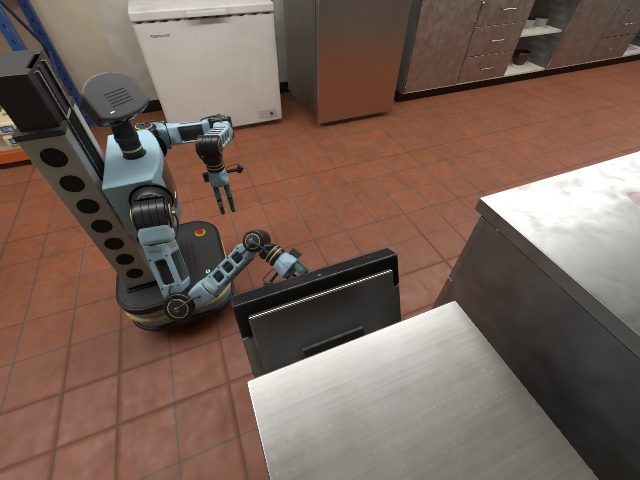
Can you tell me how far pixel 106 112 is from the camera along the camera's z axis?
80.6 cm

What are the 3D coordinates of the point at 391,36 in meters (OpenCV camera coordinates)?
(0.535, -1.524, 2.340)

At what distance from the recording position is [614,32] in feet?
11.03

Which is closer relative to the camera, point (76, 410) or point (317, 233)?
point (76, 410)

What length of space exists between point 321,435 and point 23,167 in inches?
111.72

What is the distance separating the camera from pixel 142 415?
3.801 ft

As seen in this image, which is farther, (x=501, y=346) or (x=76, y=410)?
(x=76, y=410)

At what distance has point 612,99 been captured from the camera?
123.01 inches

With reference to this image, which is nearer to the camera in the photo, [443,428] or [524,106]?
[443,428]

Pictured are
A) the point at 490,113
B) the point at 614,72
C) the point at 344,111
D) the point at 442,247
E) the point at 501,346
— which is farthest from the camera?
the point at 614,72

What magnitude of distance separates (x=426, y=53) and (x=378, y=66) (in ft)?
1.86

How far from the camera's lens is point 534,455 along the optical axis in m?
0.49

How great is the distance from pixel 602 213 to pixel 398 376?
557 mm

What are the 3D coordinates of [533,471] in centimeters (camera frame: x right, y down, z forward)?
(32.3, 35.0, 47.2)

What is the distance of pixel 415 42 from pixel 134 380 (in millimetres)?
2997

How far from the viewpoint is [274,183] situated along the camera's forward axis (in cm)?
212.4

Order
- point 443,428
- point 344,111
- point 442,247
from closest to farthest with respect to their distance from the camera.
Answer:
1. point 443,428
2. point 442,247
3. point 344,111

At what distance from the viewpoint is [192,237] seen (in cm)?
144.0

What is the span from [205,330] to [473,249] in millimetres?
1150

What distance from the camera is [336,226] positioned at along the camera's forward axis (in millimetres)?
1849

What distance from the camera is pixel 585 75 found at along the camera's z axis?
11.690 feet

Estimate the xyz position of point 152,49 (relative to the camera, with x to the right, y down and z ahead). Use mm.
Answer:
(-1081, -1230, 2017)

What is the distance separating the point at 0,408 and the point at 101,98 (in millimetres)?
1234
